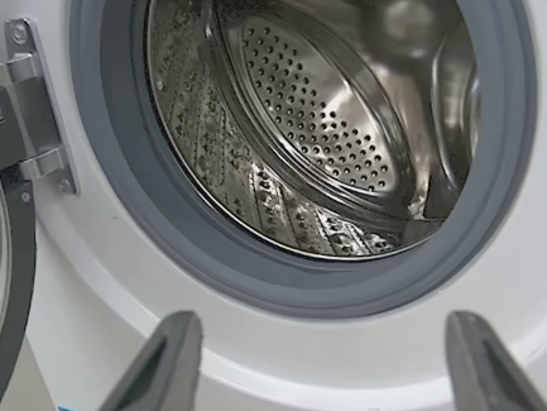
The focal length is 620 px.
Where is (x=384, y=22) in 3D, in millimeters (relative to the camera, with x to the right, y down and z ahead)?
(132, -216, 778)

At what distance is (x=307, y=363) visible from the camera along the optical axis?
52.5 centimetres

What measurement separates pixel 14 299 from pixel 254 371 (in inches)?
8.30

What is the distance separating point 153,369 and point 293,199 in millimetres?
730

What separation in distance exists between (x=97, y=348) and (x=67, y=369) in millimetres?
66

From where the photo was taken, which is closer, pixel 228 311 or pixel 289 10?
pixel 228 311

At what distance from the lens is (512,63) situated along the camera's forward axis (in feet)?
1.201

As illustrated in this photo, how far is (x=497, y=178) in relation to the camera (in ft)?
1.293

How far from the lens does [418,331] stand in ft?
1.530

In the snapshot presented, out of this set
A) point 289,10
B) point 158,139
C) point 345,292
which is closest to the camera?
point 345,292

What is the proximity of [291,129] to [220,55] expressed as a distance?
0.133 m

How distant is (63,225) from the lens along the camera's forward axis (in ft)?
1.913

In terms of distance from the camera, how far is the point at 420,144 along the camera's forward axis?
818mm

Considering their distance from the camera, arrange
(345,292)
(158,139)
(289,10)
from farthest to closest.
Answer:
(289,10), (158,139), (345,292)

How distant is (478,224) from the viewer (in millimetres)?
412

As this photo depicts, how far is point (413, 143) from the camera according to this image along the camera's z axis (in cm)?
81.8

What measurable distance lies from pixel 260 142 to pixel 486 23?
538mm

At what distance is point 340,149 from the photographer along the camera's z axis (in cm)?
85.6

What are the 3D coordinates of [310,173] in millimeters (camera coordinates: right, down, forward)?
(49, -41, 867)

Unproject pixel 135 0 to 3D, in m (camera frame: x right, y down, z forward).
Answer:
(-0.104, -0.153, 0.507)

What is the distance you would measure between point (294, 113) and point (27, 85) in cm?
41.4
